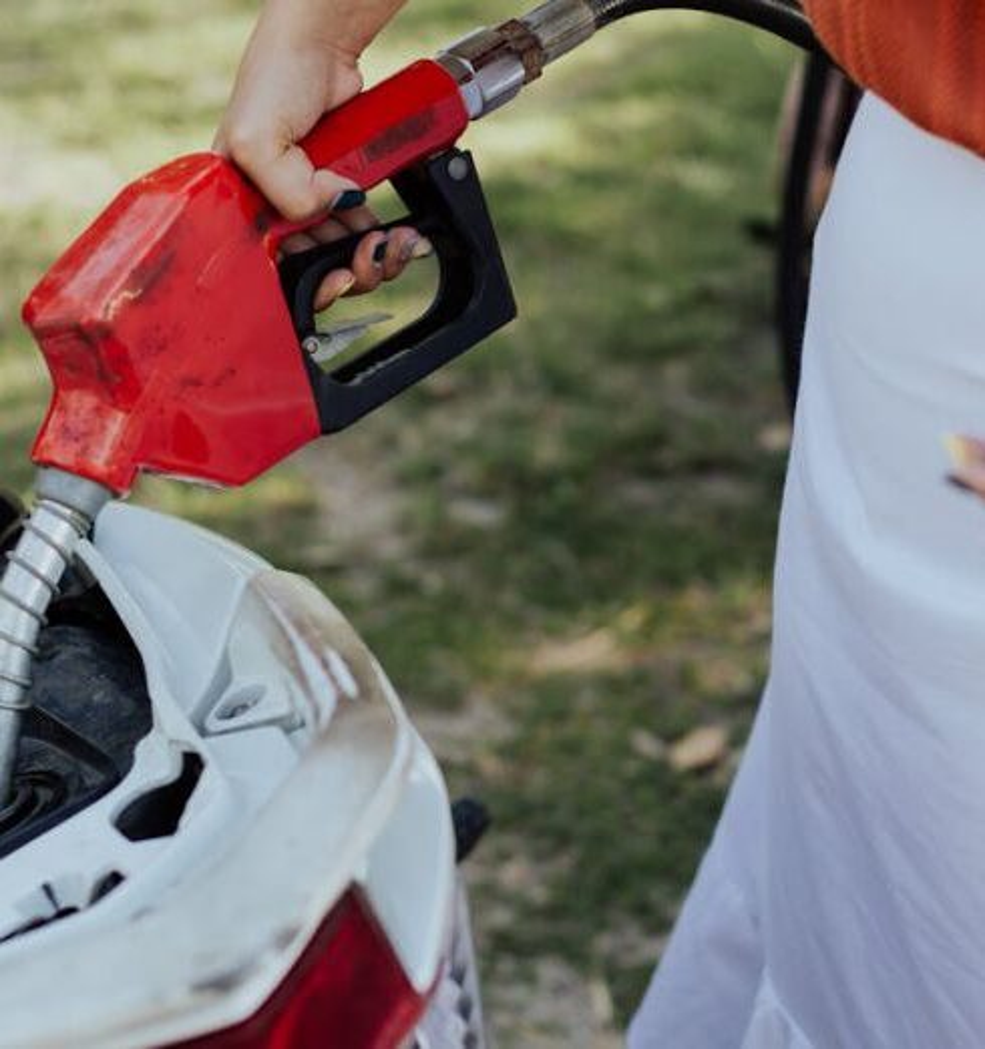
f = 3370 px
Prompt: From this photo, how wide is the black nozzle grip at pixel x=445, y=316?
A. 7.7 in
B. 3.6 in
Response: B.

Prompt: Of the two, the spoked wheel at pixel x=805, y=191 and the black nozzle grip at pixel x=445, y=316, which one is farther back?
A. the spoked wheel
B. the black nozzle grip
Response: A.

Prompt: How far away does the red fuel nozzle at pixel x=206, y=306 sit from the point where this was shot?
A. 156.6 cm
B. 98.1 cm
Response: A.

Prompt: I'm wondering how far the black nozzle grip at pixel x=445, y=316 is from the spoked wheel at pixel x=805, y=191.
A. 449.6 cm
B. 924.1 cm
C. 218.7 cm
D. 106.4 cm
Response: D.

